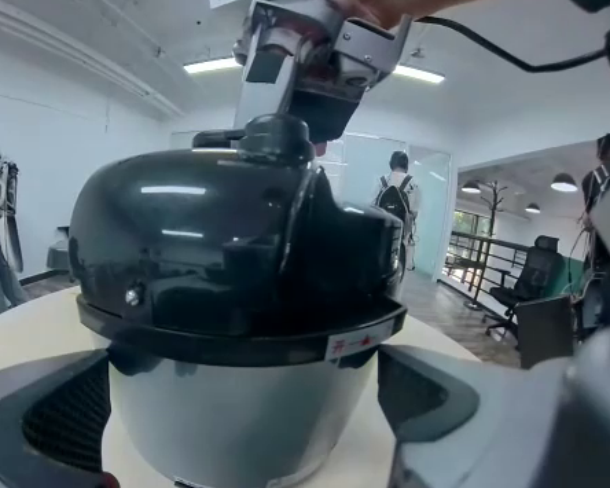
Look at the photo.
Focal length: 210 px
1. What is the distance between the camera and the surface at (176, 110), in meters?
Estimated at 3.037 m.
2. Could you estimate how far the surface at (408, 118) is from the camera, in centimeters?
345.8 cm, roughly.
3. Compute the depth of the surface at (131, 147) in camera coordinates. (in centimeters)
Somewhere near 256.7 cm.
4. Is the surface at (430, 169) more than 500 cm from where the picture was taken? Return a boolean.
false
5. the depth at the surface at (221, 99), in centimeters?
Around 325.6 cm.
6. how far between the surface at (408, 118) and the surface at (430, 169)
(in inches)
Best guess: 39.1 in.
